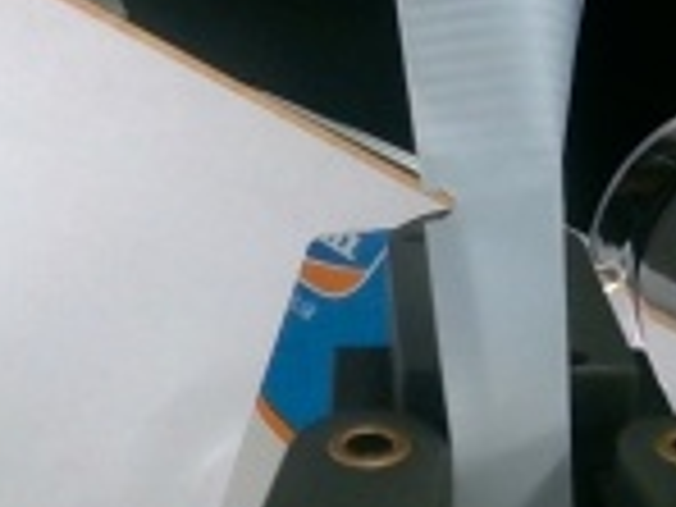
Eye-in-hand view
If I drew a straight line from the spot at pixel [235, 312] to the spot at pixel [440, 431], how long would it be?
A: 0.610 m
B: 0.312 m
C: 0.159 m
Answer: B
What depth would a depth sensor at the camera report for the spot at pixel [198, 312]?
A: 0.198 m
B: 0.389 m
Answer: B
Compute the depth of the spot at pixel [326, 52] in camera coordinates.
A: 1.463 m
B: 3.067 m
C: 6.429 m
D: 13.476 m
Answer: A
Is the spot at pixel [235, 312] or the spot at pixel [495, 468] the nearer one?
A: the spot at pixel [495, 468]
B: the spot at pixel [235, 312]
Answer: A
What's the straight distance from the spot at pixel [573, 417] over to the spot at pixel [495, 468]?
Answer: 0.009 m
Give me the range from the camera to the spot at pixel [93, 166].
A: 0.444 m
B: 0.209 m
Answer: A
